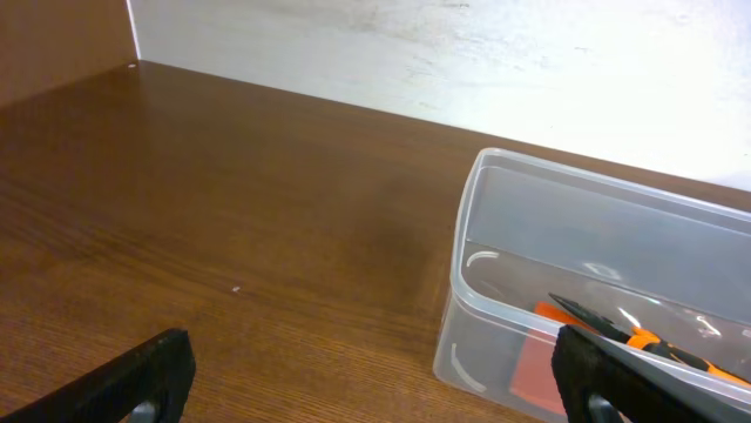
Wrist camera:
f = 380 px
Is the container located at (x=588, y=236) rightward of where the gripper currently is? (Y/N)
Y
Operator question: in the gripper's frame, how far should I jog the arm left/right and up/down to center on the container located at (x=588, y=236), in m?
right 0.194 m and down 0.101 m
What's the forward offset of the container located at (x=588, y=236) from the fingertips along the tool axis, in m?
0.233 m
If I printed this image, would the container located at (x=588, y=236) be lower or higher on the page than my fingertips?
higher
